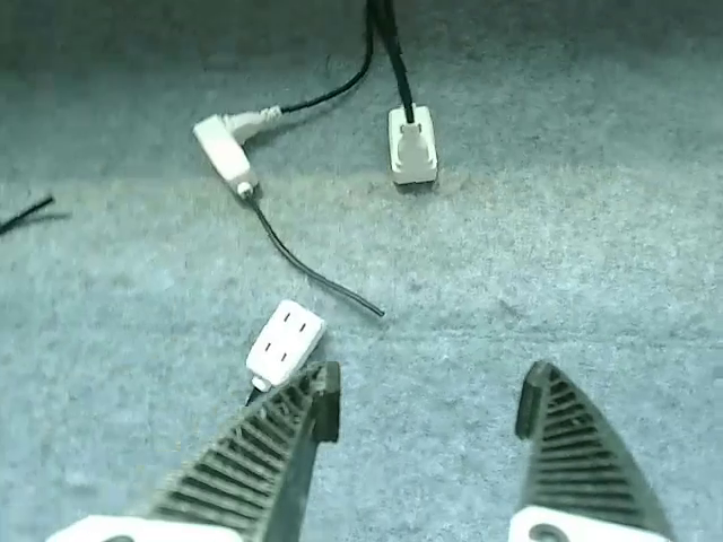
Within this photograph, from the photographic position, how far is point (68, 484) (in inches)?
12.61

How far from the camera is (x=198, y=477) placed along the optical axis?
0.082 meters

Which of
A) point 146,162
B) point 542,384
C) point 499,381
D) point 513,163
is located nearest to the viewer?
point 542,384

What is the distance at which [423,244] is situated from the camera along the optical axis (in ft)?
1.108

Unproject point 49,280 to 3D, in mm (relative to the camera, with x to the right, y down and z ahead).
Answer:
(-227, 6, 359)

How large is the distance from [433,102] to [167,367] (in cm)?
25.7

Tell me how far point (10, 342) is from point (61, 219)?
0.302 ft

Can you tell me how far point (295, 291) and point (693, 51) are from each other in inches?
12.60

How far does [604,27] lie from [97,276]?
39.8 centimetres

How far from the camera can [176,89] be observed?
1.276 feet

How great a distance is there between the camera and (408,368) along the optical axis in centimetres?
31.9

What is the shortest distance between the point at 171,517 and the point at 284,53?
0.372m

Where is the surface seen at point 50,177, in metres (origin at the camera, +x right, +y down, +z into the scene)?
(-0.241, -0.071, 0.381)

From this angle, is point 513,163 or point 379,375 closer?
point 379,375

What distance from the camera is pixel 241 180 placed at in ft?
1.126

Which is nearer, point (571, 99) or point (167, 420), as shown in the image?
point (167, 420)

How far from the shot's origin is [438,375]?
1.036ft

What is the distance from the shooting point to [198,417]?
1.062 feet

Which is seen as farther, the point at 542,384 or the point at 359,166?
the point at 359,166

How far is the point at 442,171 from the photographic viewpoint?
0.350 meters

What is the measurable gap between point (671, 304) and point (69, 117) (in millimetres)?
446

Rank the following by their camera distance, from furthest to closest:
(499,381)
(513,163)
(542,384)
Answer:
(513,163)
(499,381)
(542,384)

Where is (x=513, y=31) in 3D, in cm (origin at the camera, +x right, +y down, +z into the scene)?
(10.2, -17.5, 37.1)
